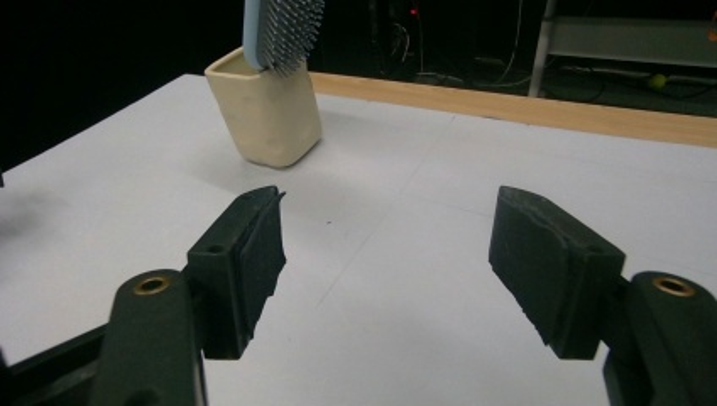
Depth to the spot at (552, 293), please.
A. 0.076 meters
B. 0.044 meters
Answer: A.
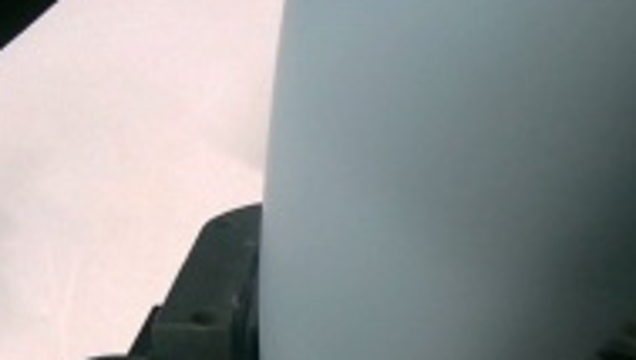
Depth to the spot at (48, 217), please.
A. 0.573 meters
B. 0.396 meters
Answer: B.
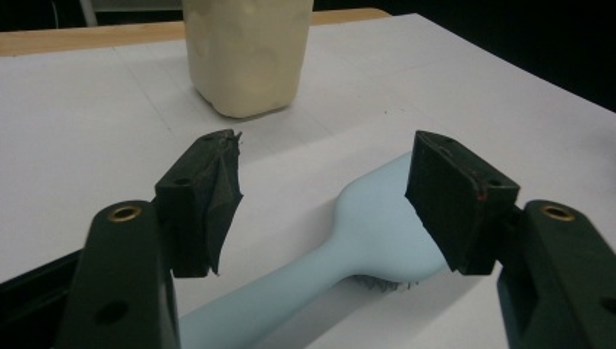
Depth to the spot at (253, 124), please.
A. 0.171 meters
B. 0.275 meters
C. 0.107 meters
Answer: B.
